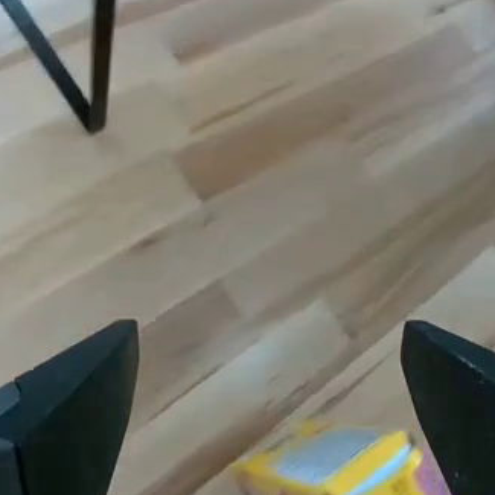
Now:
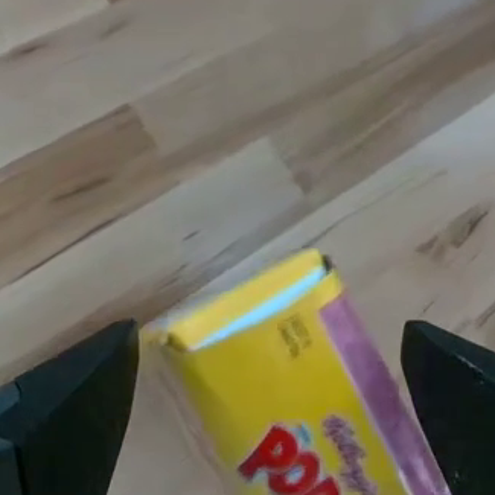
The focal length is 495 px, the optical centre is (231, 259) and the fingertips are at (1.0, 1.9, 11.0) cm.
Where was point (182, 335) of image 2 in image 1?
[332, 493]
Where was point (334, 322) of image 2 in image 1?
[421, 479]
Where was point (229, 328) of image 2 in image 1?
[359, 487]
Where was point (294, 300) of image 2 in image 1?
[396, 469]
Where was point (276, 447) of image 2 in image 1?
out of view
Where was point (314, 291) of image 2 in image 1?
[407, 461]
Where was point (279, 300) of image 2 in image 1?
[386, 469]
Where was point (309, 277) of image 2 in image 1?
[402, 452]
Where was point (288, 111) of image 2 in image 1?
[337, 275]
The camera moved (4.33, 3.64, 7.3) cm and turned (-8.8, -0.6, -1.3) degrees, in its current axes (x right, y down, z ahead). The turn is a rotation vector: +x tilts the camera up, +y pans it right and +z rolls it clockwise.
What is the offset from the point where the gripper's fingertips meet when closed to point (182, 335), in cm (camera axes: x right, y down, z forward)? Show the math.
Same point in image 1: (332, 493)
Lens distortion: small
With the camera's turn undone = (332, 493) rotated by (8.8, 0.6, 1.3) degrees = (327, 408)
Disparity in x = 327 − 182 = 145 px
Pixels from centre = 327 − 231 = 96 px
Depth = (focal length × move right − pixels from centre × move ahead) / disparity = (495 × 4.33 − 96 × 7.3) / 145 = (2143.35 − 700.8) / 145 = 1442.55 / 145 = 9.9 cm
Right of the camera = (x − centre x) × depth / focal length = (182 − 231) × 9.9 / 495 = -1.0 cm
Down from the camera = (y − centre y) × depth / focal length = (335 − 259) × 9.9 / 495 = 1.5 cm
From the fingertips = (right, down, depth) − fingertips = (-1.0, 1.5, 9.9) − (1.0, 1.9, 11.0) = (-2.0, -0.4, -1.1) cm
Would closing now pinch that exact spot? maybe
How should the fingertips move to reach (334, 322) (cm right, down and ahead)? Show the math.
Same point in image 1: (421, 479)
Lens distortion: small
With the camera's turn undone = (421, 479) rotated by (8.8, 0.6, 1.3) degrees = (413, 398)
Disparity in x = 413 − 334 = 79 px
Pixels from centre = 413 − 231 = 182 px
Depth = (focal length × move right − pixels from centre × move ahead) / disparity = (495 × 4.33 − 182 × 7.3) / 79 = (2143.35 − 1328.6) / 79 = 814.75 / 79 = 10.3 cm
Right of the camera = (x − centre x) × depth / focal length = (334 − 231) × 10.3 / 495 = 2.1 cm
Down from the camera = (y − centre y) × depth / focal length = (322 − 259) × 10.3 / 495 = 1.3 cm
From the fingertips = (right, down, depth) − fingertips = (2.1, 1.3, 10.3) − (1.0, 1.9, 11.0) = (1.1, -0.6, -0.7) cm
Would closing now pinch that exact spot? yes
